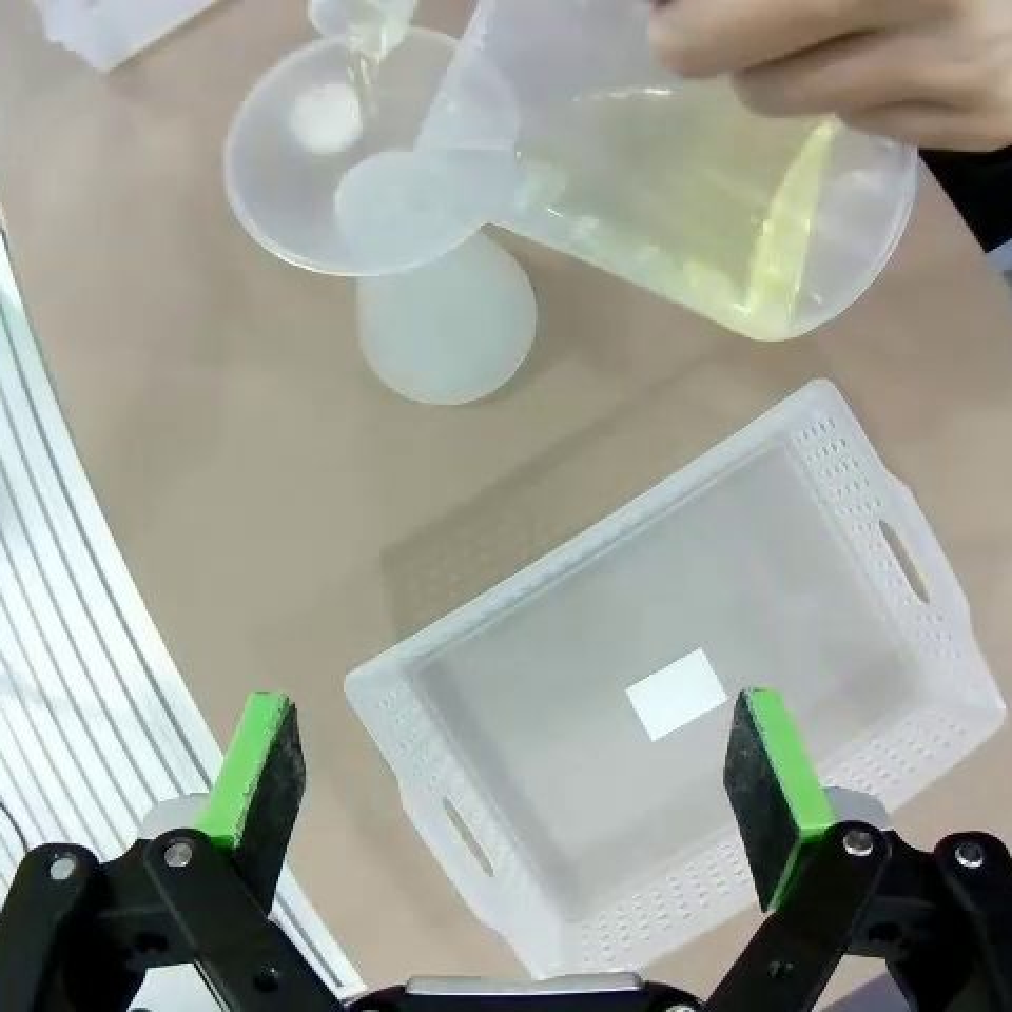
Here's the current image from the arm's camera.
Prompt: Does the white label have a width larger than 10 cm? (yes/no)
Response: no

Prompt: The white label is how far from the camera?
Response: That's 42.6 cm.

